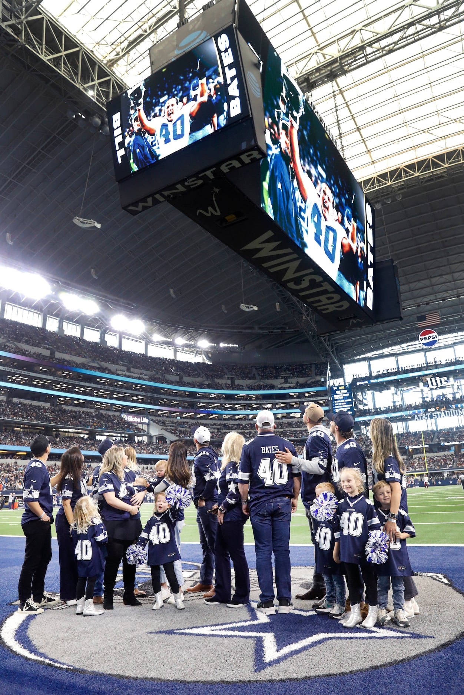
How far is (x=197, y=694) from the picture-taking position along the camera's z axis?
267cm

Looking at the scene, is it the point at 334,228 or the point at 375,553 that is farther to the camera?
the point at 334,228

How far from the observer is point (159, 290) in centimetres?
4225

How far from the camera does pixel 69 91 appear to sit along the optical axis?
20.9m

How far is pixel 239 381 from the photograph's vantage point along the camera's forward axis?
66938 millimetres

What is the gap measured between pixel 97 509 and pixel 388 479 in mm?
3648

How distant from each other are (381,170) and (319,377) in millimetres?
38926

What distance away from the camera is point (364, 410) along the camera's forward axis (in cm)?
6269

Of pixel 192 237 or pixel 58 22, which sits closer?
pixel 58 22

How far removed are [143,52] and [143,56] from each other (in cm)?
18

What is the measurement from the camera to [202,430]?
20.3ft

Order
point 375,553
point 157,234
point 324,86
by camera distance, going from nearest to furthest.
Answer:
point 375,553, point 324,86, point 157,234

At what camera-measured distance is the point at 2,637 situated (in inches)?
157

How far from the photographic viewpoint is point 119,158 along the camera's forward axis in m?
6.99

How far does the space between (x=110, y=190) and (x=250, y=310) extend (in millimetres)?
19747

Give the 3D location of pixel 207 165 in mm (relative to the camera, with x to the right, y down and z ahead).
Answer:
(-330, -2445, 5719)

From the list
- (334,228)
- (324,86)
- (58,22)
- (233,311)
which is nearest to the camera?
(334,228)

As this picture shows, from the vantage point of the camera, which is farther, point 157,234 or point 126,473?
point 157,234

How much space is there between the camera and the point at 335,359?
52750 mm

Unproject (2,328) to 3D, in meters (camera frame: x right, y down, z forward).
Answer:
(-24.49, -2.03, 45.47)

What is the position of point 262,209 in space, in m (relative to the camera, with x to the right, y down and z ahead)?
(0.43, -1.98, 6.12)

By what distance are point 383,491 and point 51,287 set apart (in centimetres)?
3984

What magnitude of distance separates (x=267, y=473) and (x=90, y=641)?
238 cm
